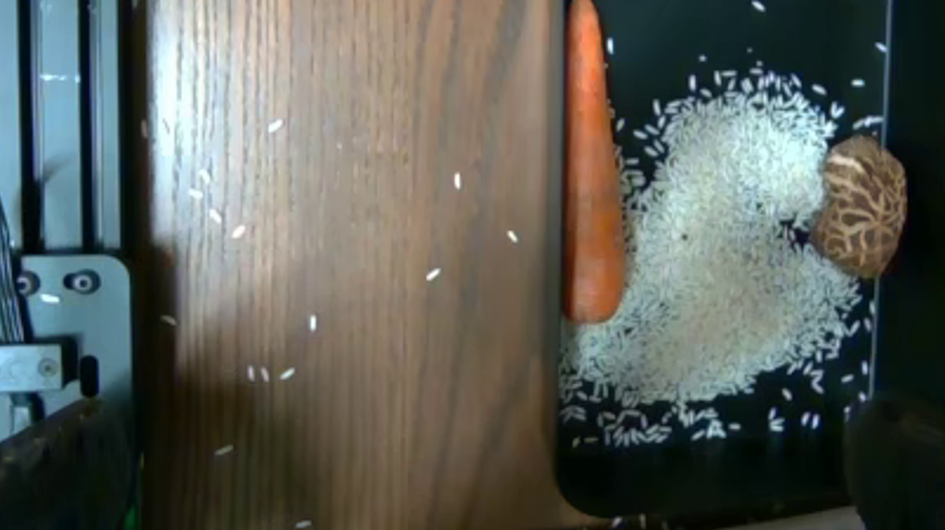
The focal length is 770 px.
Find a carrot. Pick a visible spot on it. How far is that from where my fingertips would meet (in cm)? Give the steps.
Where the fingertips would meet: at (481, 437), depth ≈ 9.5 cm
Carrot: at (595, 220), depth ≈ 30.9 cm
Forward = object depth - fingertip depth = 30.9 - 9.5 = 21.4 cm
Right of the fingertips ≈ 4.3 cm
Down from the fingertips ≈ -1.2 cm
Total distance = sqrt(forward^2 + right^2 + down^2) = sqrt(21.4^2 + 4.3^2 + (-1.2)^2) = 21.9 cm
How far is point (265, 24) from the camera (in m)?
0.302
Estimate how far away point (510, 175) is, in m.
0.329
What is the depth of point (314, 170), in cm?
31.2
